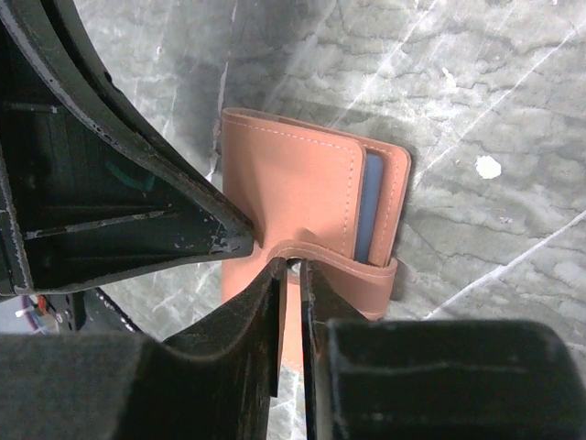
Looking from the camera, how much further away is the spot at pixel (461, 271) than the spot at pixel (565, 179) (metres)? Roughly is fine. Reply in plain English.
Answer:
Close to 0.03 meters.
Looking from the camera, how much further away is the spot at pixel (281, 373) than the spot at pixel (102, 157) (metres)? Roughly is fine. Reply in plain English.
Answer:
Close to 0.09 meters.
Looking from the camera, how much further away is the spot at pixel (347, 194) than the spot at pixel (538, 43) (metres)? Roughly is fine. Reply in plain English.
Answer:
Close to 0.03 meters.
